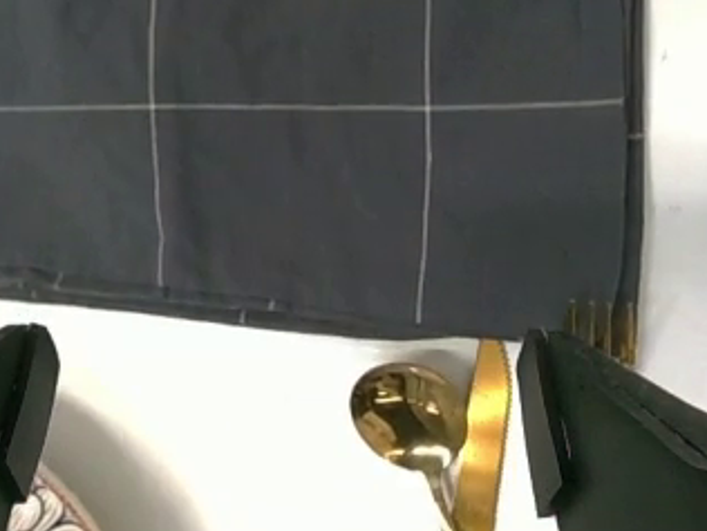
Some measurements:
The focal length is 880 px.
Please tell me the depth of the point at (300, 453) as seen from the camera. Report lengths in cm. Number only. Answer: 34
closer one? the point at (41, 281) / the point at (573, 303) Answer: point at (573, 303)
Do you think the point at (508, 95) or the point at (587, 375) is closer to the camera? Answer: point at (587, 375)
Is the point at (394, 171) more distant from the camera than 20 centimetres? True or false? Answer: True.
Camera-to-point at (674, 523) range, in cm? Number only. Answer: 9
